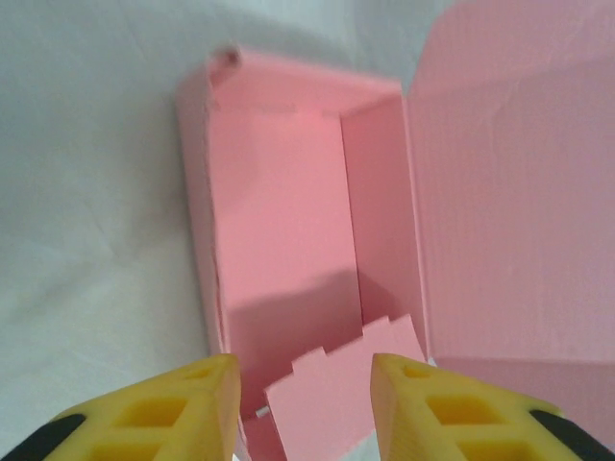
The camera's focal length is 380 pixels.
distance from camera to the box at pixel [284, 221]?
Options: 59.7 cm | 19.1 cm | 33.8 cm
19.1 cm
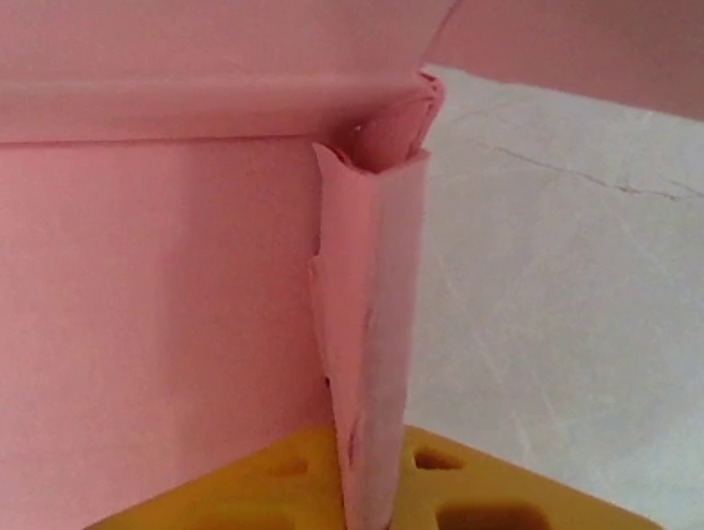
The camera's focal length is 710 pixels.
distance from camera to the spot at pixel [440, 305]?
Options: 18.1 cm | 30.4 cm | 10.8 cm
10.8 cm
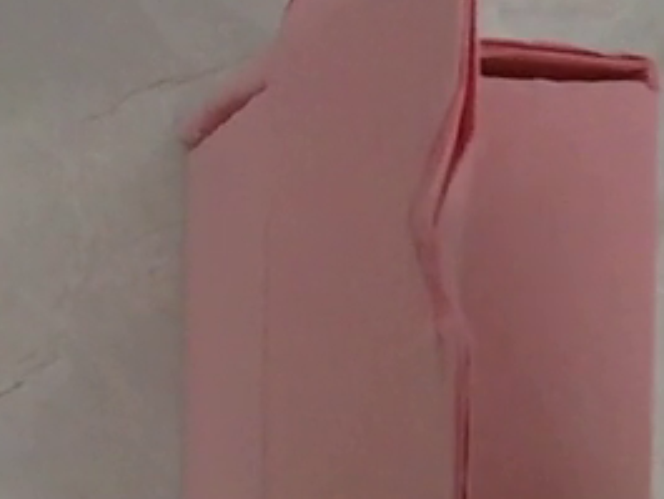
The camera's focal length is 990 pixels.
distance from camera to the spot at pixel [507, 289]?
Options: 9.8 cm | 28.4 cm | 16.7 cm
9.8 cm
